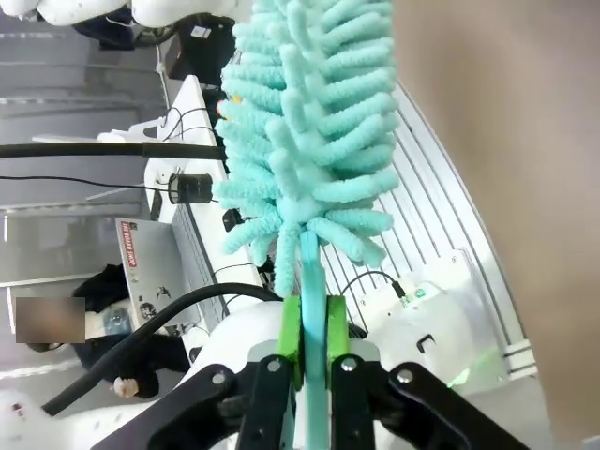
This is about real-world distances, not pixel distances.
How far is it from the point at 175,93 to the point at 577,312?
377.3 cm

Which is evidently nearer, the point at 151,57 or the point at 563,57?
the point at 563,57

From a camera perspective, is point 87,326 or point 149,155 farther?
point 87,326

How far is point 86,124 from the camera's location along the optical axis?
3048 millimetres

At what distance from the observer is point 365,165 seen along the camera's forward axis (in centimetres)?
11.6

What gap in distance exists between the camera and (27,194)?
233.6 centimetres

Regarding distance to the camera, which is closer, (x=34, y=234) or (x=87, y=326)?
(x=87, y=326)

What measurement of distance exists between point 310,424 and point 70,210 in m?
3.229

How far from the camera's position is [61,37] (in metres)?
2.909

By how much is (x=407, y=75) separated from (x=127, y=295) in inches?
63.90

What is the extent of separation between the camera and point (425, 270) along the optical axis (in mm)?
543

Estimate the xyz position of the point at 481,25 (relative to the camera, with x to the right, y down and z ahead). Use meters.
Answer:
(0.211, -0.239, 0.304)

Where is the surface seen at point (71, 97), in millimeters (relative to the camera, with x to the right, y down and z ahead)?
(-2544, -1483, 2967)

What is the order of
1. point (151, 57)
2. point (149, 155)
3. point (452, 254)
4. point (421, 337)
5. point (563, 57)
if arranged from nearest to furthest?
1. point (563, 57)
2. point (421, 337)
3. point (149, 155)
4. point (452, 254)
5. point (151, 57)

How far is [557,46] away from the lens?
0.794 ft

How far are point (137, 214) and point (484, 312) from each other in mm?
3164

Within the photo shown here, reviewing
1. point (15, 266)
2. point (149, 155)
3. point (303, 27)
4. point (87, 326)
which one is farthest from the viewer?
point (15, 266)

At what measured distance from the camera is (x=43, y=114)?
2733 mm

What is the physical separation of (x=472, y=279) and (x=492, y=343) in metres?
0.105

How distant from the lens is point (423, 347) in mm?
383

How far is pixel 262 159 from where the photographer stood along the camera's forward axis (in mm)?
120

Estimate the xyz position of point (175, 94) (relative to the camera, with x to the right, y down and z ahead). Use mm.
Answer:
(-1337, -1471, 3279)

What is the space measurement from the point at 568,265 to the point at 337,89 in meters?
0.315
